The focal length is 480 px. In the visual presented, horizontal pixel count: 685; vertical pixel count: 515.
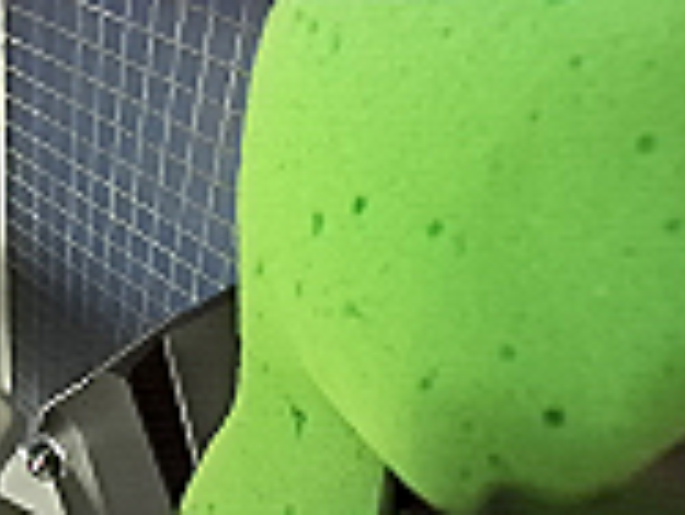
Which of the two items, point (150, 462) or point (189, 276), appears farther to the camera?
point (189, 276)

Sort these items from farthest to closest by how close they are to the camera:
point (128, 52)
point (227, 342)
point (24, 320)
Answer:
point (24, 320)
point (128, 52)
point (227, 342)

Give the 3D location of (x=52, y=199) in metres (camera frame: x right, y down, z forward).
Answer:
(-0.557, -0.110, 0.930)

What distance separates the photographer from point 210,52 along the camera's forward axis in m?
0.647

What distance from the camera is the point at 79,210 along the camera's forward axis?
0.894 metres

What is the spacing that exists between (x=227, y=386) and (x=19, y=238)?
2.815ft

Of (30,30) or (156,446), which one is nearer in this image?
(156,446)

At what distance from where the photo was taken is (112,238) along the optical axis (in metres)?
0.864

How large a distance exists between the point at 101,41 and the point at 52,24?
0.127 meters

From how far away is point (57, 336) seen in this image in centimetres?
105.3

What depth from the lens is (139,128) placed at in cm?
75.6

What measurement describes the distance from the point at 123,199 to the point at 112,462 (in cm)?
47.5

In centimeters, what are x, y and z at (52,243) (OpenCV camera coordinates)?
(-58.1, -2.7, 97.0)

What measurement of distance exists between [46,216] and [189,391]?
2.275 feet

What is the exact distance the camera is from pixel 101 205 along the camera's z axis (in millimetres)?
857

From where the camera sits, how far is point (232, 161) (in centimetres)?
68.0

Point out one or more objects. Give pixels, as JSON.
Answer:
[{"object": "sponge", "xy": [523, 238]}]

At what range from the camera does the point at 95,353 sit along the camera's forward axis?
993 mm
